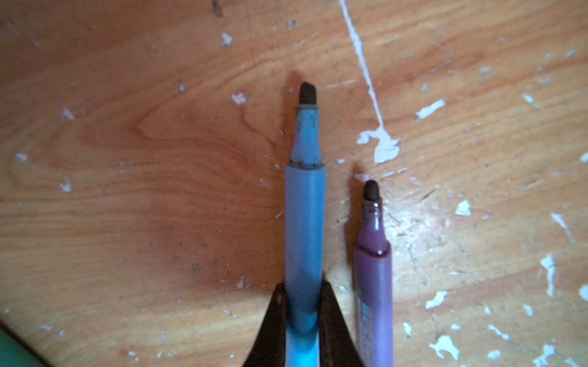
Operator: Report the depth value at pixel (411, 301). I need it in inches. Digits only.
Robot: 3.9
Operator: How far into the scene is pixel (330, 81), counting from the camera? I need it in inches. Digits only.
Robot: 2.9
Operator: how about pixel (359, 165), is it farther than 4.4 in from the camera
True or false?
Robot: False
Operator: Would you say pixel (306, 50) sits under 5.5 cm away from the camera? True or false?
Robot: False
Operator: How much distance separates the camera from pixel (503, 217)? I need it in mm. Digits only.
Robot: 89
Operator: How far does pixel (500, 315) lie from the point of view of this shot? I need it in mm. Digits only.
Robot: 102
